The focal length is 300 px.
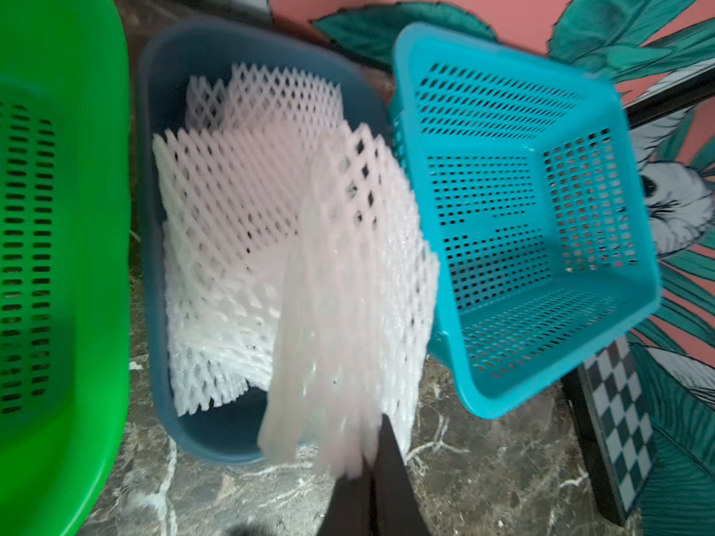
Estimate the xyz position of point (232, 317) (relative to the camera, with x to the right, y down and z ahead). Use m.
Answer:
(-0.064, 0.023, 0.159)

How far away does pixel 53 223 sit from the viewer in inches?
7.47

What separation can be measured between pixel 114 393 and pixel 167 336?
1.51 inches

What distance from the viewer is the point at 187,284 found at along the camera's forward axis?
160mm

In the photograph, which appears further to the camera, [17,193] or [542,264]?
[542,264]

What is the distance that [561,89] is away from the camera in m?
0.315

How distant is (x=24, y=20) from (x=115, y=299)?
144 mm

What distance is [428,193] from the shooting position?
19.7 cm

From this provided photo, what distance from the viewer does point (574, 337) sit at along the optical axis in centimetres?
27.7

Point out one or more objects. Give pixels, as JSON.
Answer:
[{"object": "foam net", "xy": [357, 288]}]

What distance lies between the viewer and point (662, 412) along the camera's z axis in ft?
1.612

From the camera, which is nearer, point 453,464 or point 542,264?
point 453,464

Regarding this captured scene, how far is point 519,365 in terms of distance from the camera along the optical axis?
0.241 meters

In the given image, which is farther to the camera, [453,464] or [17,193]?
[453,464]

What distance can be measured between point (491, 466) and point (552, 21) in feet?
1.548

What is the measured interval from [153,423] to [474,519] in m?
0.322

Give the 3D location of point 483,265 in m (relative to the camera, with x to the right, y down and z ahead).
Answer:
(0.154, -0.003, 0.361)

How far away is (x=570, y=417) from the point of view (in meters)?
0.415
